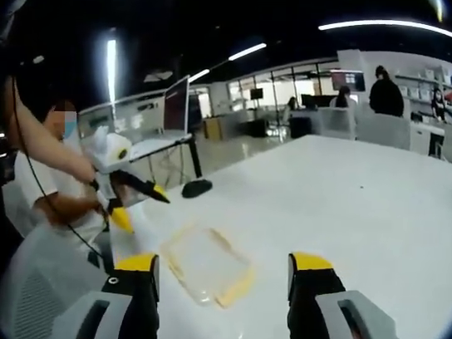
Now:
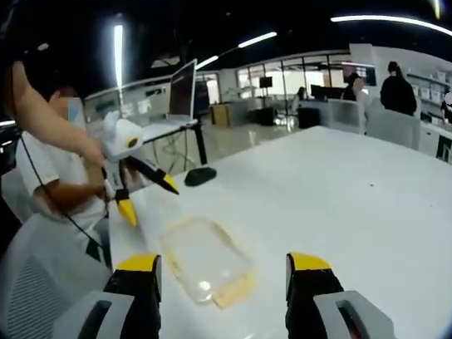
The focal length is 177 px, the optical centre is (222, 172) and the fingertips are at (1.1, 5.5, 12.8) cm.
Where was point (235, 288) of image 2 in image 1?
[235, 289]
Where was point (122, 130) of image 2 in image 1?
[112, 142]
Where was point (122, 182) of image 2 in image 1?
[115, 193]
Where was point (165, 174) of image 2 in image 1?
[155, 185]
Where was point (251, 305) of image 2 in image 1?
[251, 304]
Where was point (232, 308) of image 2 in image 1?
[233, 308]
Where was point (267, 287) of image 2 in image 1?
[266, 287]
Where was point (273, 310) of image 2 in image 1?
[274, 309]
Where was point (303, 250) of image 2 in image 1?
[305, 250]
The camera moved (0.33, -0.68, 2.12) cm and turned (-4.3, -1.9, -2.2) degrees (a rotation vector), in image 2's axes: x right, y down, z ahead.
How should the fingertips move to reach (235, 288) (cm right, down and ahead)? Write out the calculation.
Same point in image 1: (235, 289)
Lens distortion: large, but it mostly cancels out here
Without the rotation = (235, 289) rotated by (4.3, 1.9, 2.2) degrees = (236, 272)
Shift in y = 272 − 288 = -16 px
Pixels from centre = 272 − 172 = 100 px
Depth = (focal length × move down − pixels from centre × move ahead) ÷ shift = (177 × (-0.68) − 100 × 2.12) ÷ (-16) = (-120.36 − 212) ÷ (-16) = -332.36 ÷ (-16) = 20.8 cm
Right of the camera ≈ 1.8 cm
Down from the camera ≈ 16.2 cm
Offset = (right, down, depth) − fingertips = (1.8, 16.2, 20.8) − (1.1, 5.5, 12.8) = (0.7, 10.7, 8.0) cm
Is that point where the fingertips would close? no
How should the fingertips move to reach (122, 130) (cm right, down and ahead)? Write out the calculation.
Same point in image 1: (112, 142)
Lens distortion: too large to triangulate
Estimated depth ≈ 27.1 cm
Right of the camera ≈ -17.7 cm
Down from the camera ≈ -7.4 cm
Offset = (right, down, depth) − fingertips = (-17.7, -7.4, 27.1) − (1.1, 5.5, 12.8) = (-18.8, -12.9, 14.3) cm
Is that point where the fingertips would close? no
